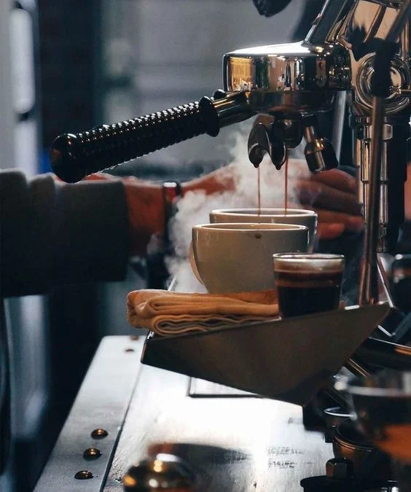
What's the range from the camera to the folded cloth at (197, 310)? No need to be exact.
1057 mm
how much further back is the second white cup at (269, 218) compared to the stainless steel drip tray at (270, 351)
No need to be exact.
327 mm
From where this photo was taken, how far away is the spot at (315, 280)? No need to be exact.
1006 mm
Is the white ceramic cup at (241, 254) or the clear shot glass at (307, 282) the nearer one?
the clear shot glass
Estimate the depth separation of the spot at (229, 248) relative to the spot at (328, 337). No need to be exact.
220 mm
